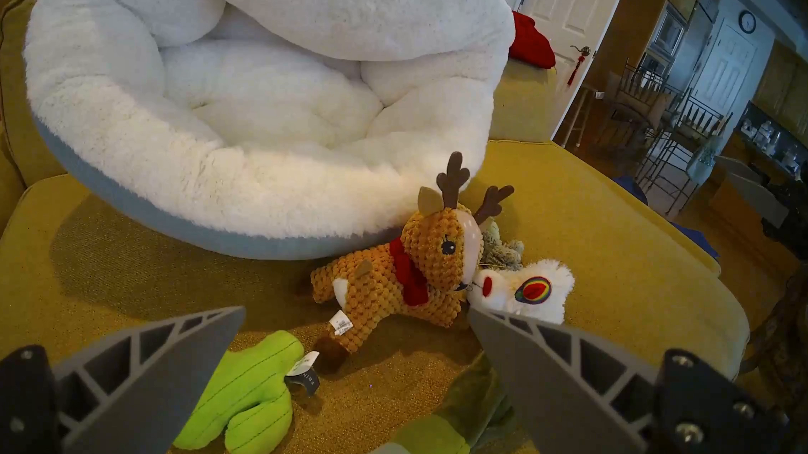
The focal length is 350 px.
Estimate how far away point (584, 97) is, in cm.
264.4
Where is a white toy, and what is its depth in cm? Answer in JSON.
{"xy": [535, 291], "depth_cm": 27.3}
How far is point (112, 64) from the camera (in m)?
0.266
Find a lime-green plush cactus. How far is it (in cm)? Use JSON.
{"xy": [244, 399], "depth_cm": 21.1}
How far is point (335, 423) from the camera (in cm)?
23.5
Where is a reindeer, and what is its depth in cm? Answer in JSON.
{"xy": [418, 274], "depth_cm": 28.4}
